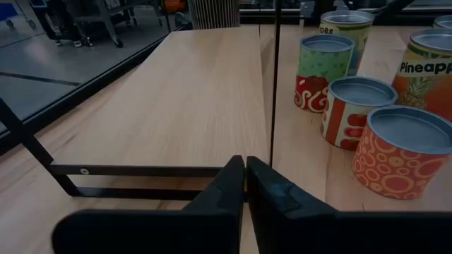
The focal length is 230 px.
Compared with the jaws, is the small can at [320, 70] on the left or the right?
right
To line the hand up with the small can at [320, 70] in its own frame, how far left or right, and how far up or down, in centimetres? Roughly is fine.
right by 10 centimeters and up by 3 centimeters
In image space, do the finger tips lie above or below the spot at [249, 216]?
above
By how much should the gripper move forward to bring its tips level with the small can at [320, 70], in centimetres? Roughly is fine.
roughly 18 centimeters
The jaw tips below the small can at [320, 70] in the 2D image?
yes
